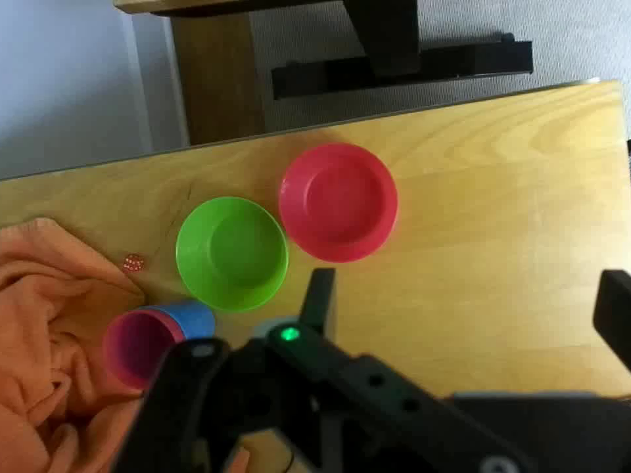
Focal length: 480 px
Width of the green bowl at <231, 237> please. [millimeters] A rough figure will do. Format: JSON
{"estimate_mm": 115}
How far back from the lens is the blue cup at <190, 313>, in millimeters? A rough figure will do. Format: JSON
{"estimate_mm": 516}
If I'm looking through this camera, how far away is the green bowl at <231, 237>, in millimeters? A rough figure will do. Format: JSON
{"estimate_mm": 538}
